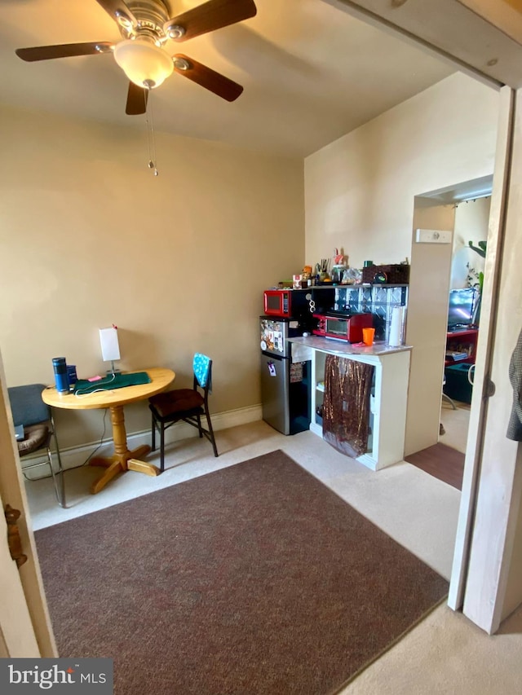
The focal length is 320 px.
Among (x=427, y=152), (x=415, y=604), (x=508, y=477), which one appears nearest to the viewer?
(x=508, y=477)

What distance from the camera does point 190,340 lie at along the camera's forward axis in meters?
3.08

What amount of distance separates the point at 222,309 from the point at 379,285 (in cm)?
149

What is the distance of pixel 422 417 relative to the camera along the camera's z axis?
2.75 meters

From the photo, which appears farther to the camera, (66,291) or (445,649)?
(66,291)

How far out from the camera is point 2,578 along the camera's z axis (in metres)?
0.55

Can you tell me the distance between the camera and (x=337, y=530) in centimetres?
192

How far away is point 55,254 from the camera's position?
2465mm

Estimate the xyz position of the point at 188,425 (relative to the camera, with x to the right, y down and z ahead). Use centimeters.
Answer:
(-72, 78, 318)

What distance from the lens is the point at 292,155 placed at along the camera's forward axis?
3.27 meters

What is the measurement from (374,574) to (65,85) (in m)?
3.39

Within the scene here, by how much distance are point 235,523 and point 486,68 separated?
7.81ft

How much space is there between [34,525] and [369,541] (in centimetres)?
211

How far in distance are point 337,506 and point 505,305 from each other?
5.24 feet

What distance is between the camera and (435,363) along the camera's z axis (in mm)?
2734

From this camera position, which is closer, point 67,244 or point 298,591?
point 298,591

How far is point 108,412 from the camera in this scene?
2807mm

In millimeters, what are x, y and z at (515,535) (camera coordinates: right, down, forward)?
(1016, 753, 1273)

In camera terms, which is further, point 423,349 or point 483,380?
point 423,349

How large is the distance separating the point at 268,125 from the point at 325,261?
1.30 metres

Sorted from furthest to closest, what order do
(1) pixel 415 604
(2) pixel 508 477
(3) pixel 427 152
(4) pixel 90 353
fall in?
(4) pixel 90 353 → (3) pixel 427 152 → (1) pixel 415 604 → (2) pixel 508 477

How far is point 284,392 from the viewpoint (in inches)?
120

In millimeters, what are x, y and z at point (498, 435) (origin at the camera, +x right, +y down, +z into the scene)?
(916, 339, 1227)
